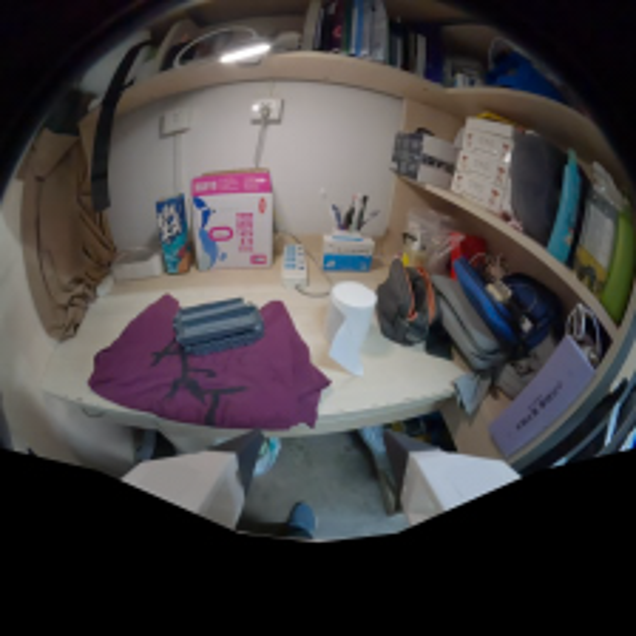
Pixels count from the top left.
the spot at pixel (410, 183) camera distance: 0.689 meters
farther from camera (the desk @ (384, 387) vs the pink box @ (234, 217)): the pink box
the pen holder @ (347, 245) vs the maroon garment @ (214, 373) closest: the maroon garment
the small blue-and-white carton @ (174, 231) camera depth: 0.569 meters
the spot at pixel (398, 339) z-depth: 0.499 meters
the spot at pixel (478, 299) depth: 0.403 meters
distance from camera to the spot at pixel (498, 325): 0.381 meters
